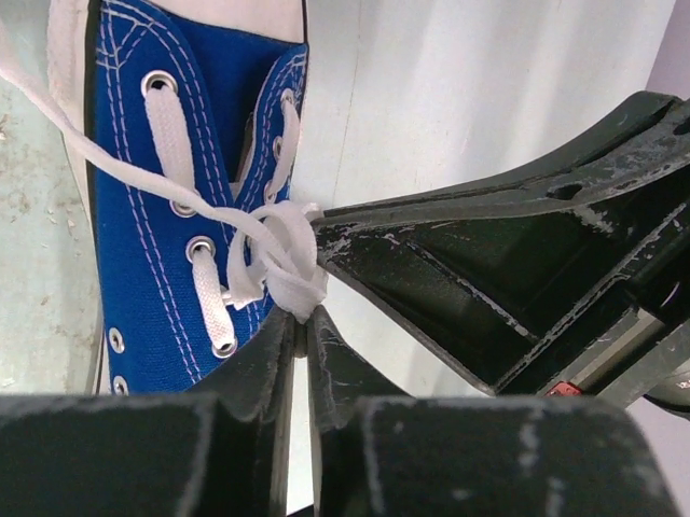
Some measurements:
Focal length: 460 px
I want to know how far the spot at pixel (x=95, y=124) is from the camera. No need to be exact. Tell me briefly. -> The depth at the spot at pixel (x=95, y=124) is 128 mm.
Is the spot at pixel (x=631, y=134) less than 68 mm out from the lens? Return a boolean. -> false
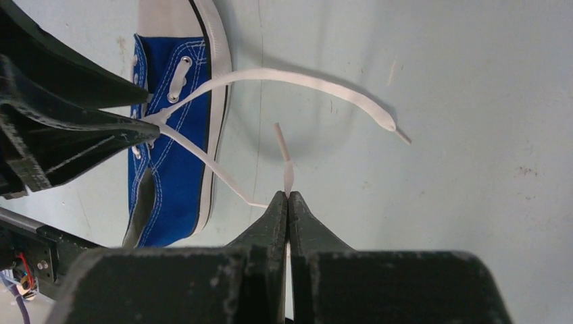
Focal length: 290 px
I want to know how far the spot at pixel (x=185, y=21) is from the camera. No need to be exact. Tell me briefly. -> The depth at the spot at pixel (x=185, y=21) is 241 mm.
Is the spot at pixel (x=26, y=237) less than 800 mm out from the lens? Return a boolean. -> true
